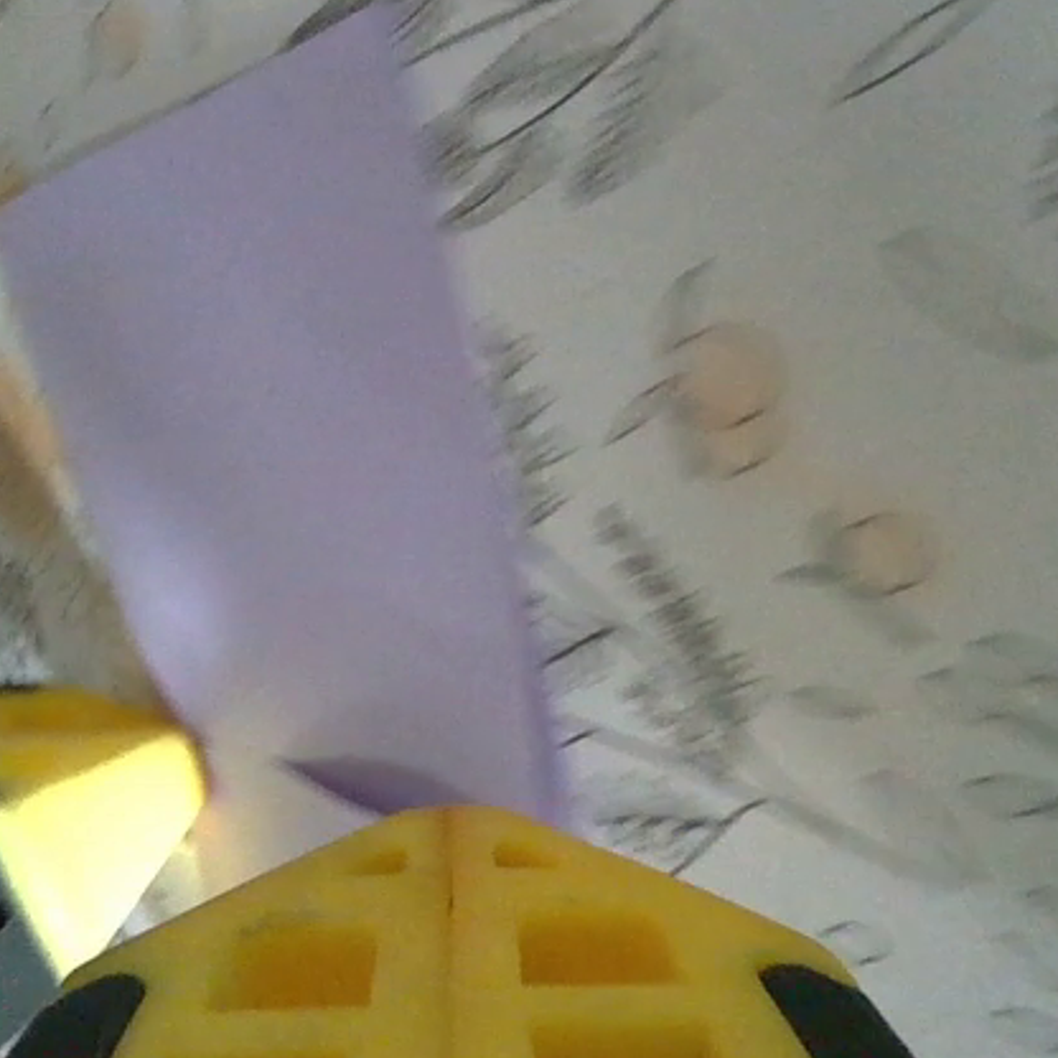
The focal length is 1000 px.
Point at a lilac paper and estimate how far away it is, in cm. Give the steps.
Pixel: (235, 291)
Opposite edges: (186, 107), (364, 799)
Apparent span = √((364 − 186)² + (799 − 107)²) = 715 px
True span ≈ 10.2 cm
Depth = focal length × true span / apparent span = 1000 × 10.2 / 715 = 14.3 cm
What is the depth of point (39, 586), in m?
0.21
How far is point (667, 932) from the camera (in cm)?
6.8
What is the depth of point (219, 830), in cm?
18.6
